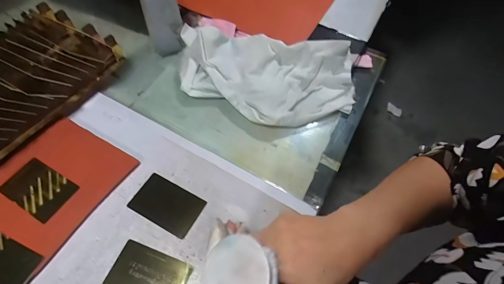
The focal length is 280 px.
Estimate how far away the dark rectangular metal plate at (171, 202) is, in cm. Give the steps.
Endpoints: (140, 188), (194, 222)
Actual span ~ 7.9 cm
Span in the image = sqrt((194 - 140)**2 + (222 - 188)**2) = 64 px
Distance from the camera = focal length * actual span / span in the image = 280 * 7.9 / 64 = 34.6 cm
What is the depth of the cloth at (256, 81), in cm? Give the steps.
Endpoints: (179, 69), (354, 88)
Actual span ~ 27.7 cm
Span in the image = sqrt((354 - 179)**2 + (88 - 69)**2) = 176 px
Distance from the camera = focal length * actual span / span in the image = 280 * 27.7 / 176 = 44.1 cm
